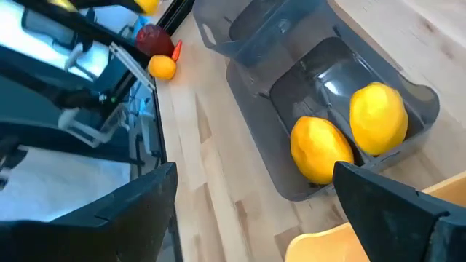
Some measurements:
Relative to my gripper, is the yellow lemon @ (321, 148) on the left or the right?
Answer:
right
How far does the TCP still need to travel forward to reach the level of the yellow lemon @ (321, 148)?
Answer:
4.3 inches
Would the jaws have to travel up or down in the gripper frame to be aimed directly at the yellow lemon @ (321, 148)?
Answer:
down
